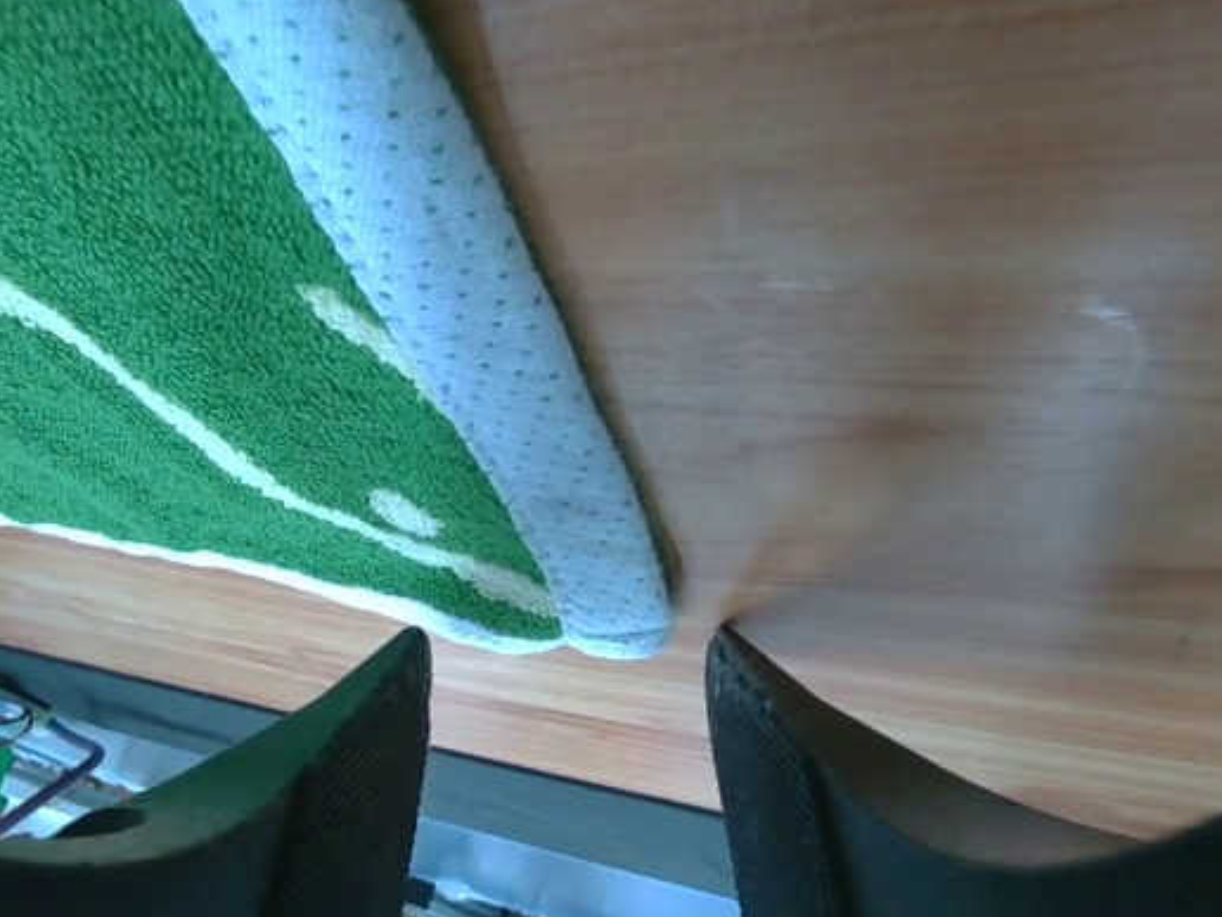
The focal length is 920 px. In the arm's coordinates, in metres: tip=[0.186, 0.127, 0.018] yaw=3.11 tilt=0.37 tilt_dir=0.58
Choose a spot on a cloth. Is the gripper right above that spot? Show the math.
Cloth: pixel (110, 332)
Going straight down, the gripper lands at: (570, 642)
Offset right in the image ≈ -0.058 m
Offset up in the image ≈ 0.055 m
Image right, in the arm's axes = (cos(yaw), sin(yaw)) = (cos(3.11), sin(3.11)) = (-1.000, 0.032)
Image up, in the arm's axes = (-sin(yaw), cos(yaw)) = (-0.032, -1.000)
Move = offset right × image right + offset up × image up = -0.058 × (-1.000, 0.032) + 0.055 × (-0.032, -1.000) = (0.056, -0.057) m
Target = tip + move = (0.186, 0.127) + (0.056, -0.057) = (0.242, 0.070) m
Length of the move = √(0.056² + (-0.057)²) = 0.080 m
Lined up (within 0.02 m)? 0.080 ≥ 0.02, so no
